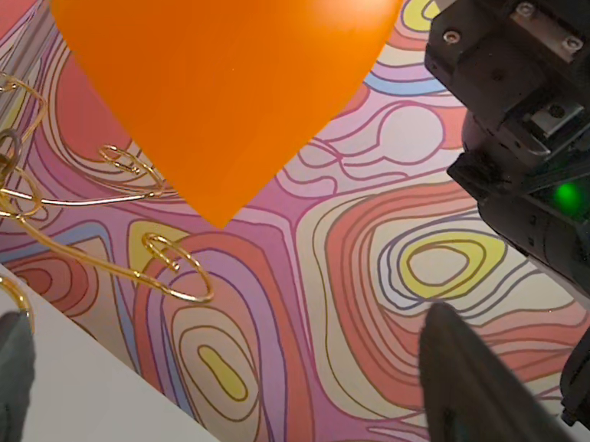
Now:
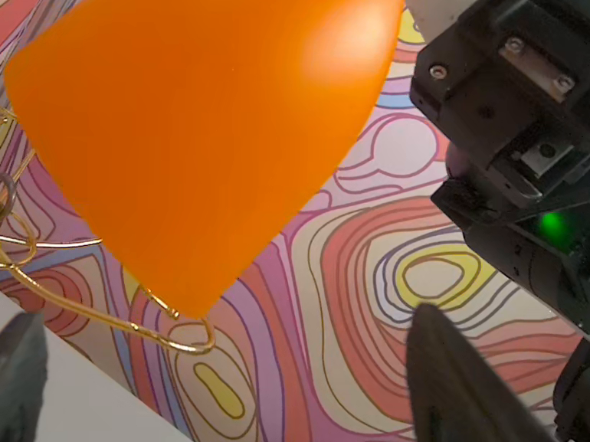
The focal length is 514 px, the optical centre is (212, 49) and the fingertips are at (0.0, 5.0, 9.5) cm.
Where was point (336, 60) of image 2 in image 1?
[346, 5]
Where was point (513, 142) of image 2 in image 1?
[523, 102]
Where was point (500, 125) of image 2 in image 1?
[511, 87]
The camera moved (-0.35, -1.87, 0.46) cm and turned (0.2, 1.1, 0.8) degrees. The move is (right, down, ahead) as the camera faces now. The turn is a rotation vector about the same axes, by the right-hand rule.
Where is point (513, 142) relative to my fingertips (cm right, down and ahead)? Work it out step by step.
Match in image 1: (523, 102)
Lens distortion: small, but non-square pixels can throw off triangulation
Depth by eye ≈ 20.9 cm
Right of the camera ≈ 12.2 cm
Down from the camera ≈ 3.5 cm
Offset = (right, down, depth) - fingertips = (12.2, 3.5, 20.9) - (0.0, 5.0, 9.5) = (12.2, -1.5, 11.4) cm
Between the fingers? no
